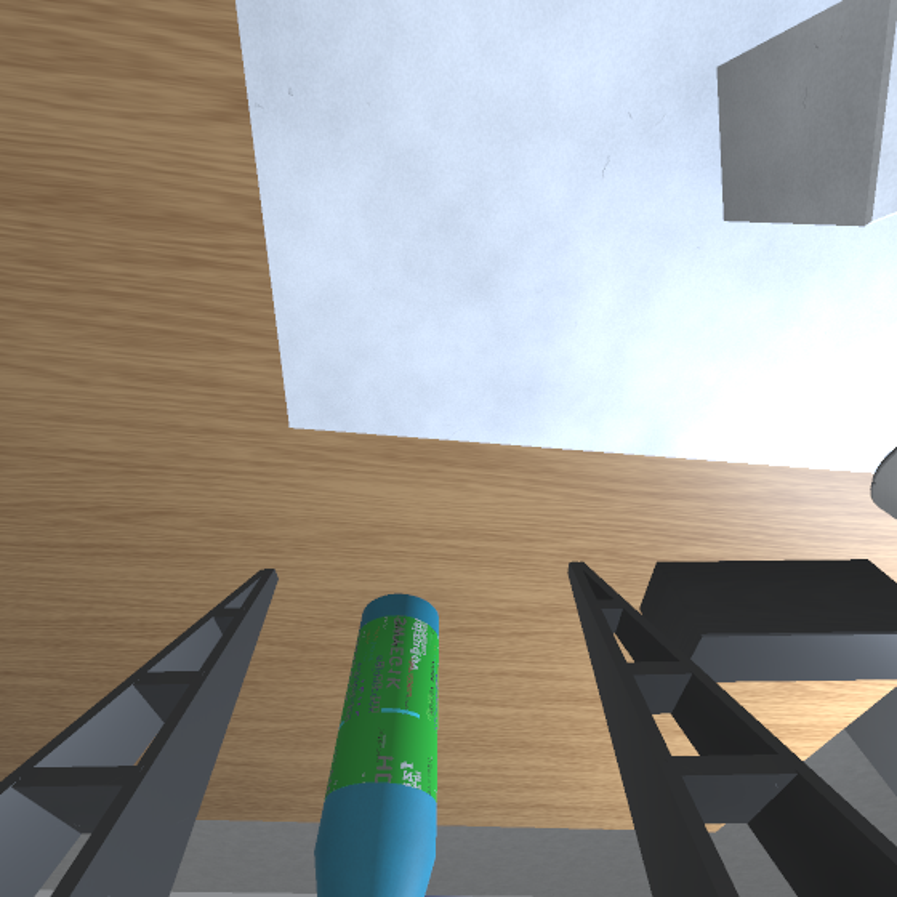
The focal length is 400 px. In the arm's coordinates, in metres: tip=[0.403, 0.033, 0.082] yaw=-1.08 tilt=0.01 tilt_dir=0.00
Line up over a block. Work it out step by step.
Block: pixel (779, 619)
Where the gripper would land: (430, 439)
Gap right in the picture ≈ 0.168 m
Gap up in the picture ≈ -0.085 m
Picture right, in the arm's axes = (cos(yaw), sin(yaw)) = (cos(-1.08), sin(-1.08)) = (0.471, -0.882)
Picture up, in the arm's axes = (-sin(yaw), cos(yaw)) = (0.882, 0.471)
Move = gap right × picture right + gap up × picture up = 0.168 × (0.471, -0.882) + (-0.085) × (0.882, 0.471) = (0.004, -0.188) m
Goal = tip + move = (0.403, 0.033) + (0.004, -0.188) = (0.407, -0.155) m
Distance to move = √(0.004² + (-0.188)²) = 0.188 m
Lined up before the move (within 0.02 m)? 0.188 ≥ 0.02, so no
